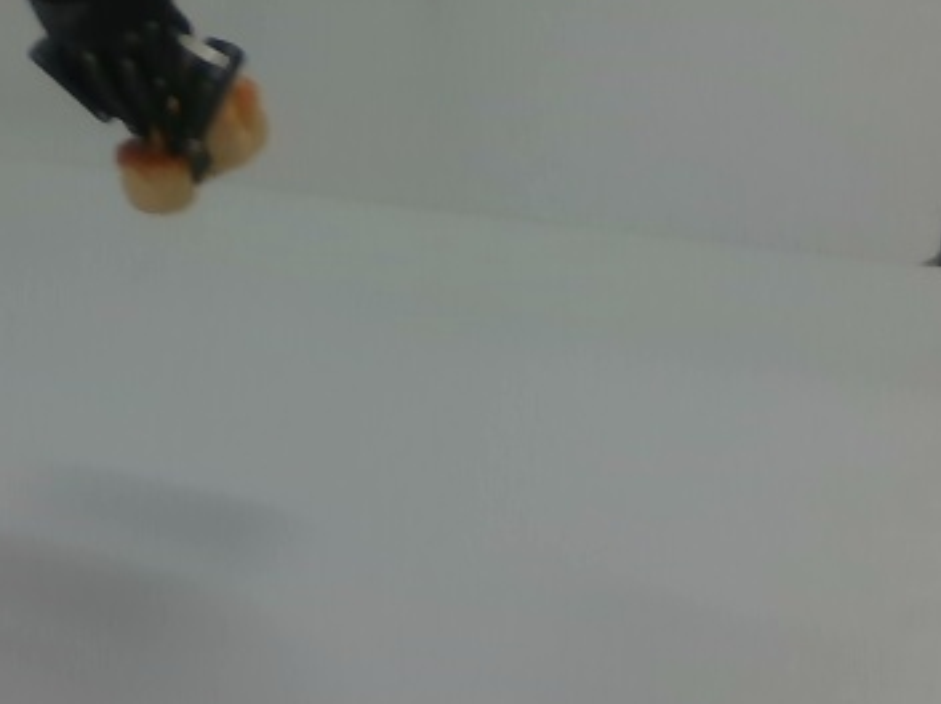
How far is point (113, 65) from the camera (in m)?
0.866
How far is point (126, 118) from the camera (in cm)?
89.9
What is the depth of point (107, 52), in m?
0.859
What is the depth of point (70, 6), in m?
0.800
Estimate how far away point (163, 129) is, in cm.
88.9
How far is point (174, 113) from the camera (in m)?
0.880
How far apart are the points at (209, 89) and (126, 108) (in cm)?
7.0
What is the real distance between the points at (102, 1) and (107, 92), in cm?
8.7
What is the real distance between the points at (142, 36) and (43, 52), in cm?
8.0
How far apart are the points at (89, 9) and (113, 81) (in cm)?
7.6
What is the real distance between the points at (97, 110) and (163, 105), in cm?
5.4
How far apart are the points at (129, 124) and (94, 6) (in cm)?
11.3
